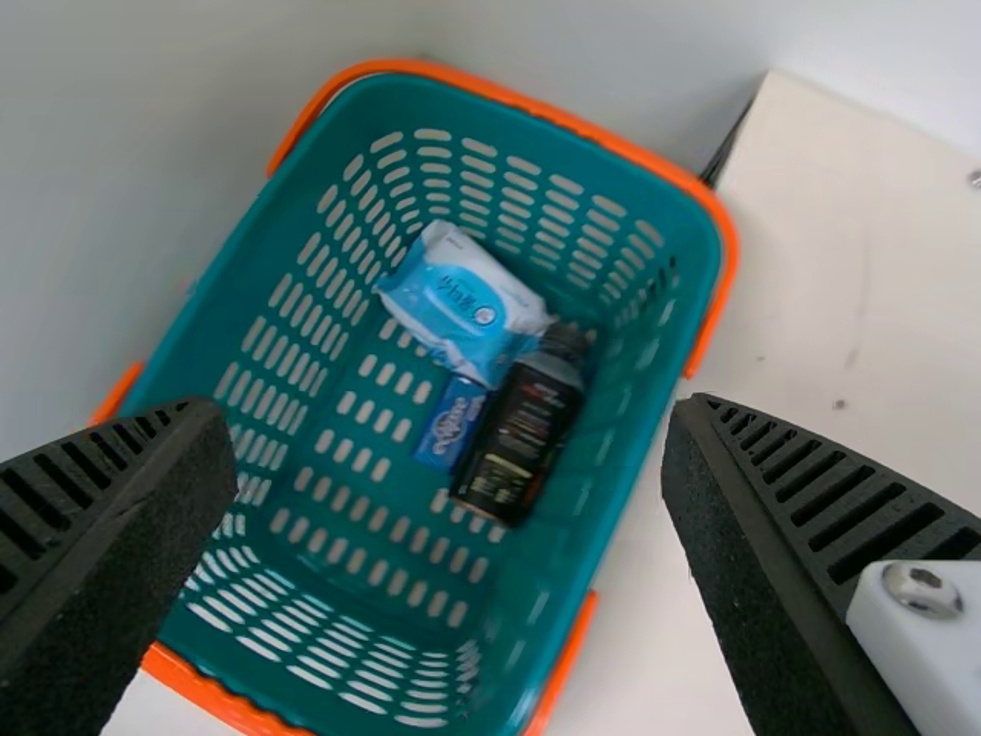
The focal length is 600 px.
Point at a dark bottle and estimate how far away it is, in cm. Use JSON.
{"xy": [526, 422], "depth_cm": 44.8}
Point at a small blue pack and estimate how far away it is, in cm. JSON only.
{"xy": [451, 425], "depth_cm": 49.1}
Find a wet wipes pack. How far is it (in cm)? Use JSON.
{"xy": [451, 295], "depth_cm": 50.1}
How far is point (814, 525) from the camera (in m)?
0.079
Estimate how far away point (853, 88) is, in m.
0.431
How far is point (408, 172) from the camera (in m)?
0.463
